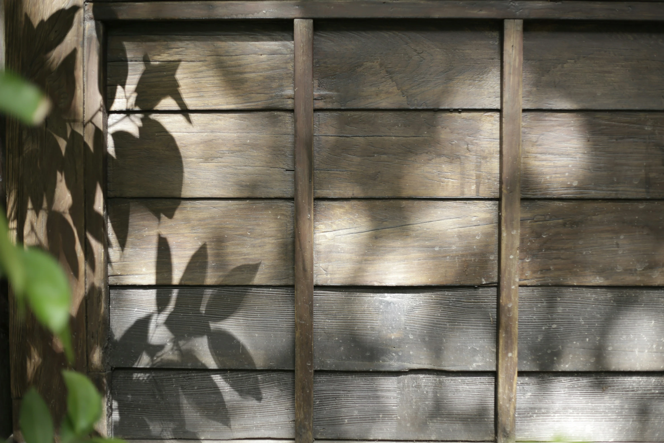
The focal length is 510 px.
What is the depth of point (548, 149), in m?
1.236
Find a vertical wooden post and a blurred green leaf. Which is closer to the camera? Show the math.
Vertical wooden post: pixel (96, 211), depth ≈ 122.2 cm
Blurred green leaf: pixel (82, 402), depth ≈ 52.2 cm
Compare the depths: 52.2 < 122.2
Closer: blurred green leaf
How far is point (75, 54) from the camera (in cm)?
121.0
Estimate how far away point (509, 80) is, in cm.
120.5
